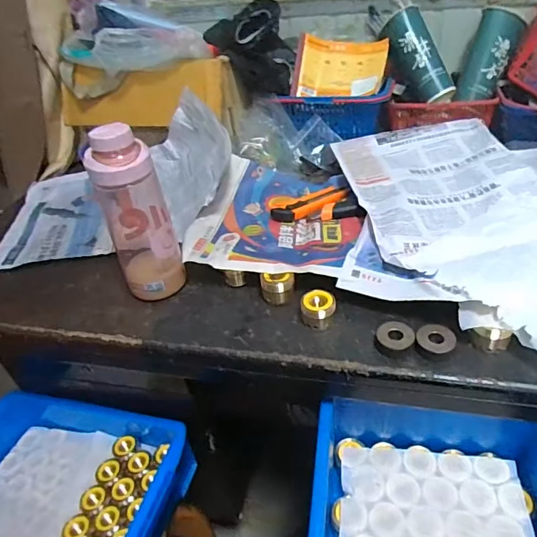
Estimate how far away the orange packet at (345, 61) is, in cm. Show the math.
Edges: (295, 65), (386, 65)
Real size ~ 16.9 cm
Size in pixels = 386 - 295 = 91 px
Focal length ~ 450 px
Distance from the camera = focal length * real size / size in pixels = 450 * 16.9 / 91 = 83.6 cm
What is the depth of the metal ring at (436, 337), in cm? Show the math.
Edges: (415, 339), (456, 339)
Real size ~ 4.4 cm
Size in pixels = 456 - 415 = 41 px
Distance from the camera = focal length * real size / size in pixels = 450 * 4.4 / 41 = 48.3 cm
